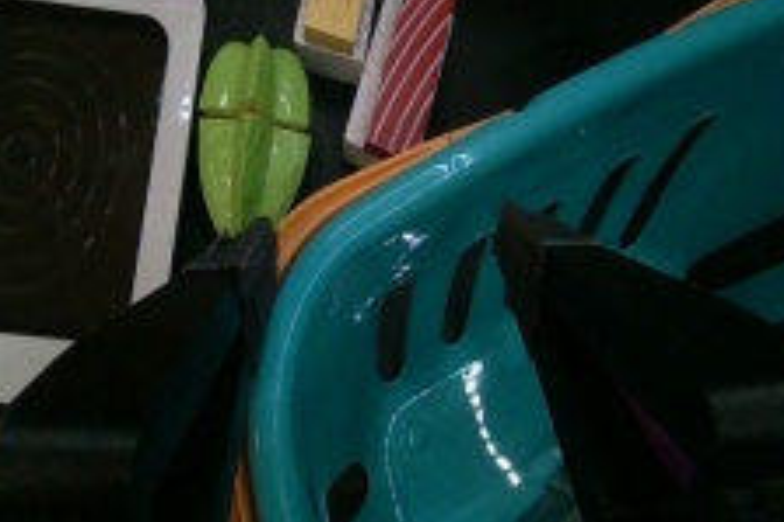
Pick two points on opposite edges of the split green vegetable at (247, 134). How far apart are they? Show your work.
True size ~ 5.9 cm
Edge pixels: (197, 134), (309, 134)
Size in pixels = 309 - 197 = 112 px
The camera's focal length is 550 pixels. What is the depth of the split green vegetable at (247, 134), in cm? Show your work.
Depth = focal length * true size / size in pixels = 550 * 5.9 / 112 = 29.0 cm
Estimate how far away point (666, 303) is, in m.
0.092
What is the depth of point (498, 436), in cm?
28.3
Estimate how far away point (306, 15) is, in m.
0.322
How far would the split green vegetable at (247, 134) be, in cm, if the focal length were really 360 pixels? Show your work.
Depth = focal length * true size / size in pixels = 360 * 5.9 / 112 = 19.0 cm
